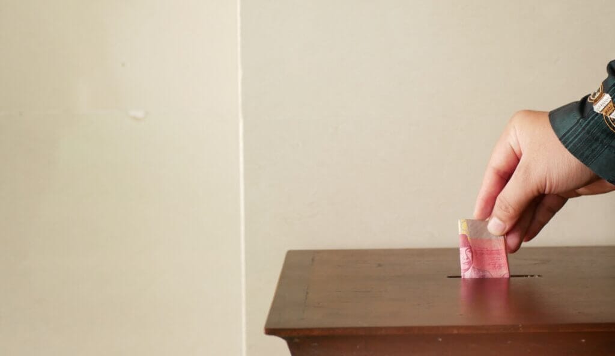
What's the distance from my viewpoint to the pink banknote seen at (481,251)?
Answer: 0.795 m
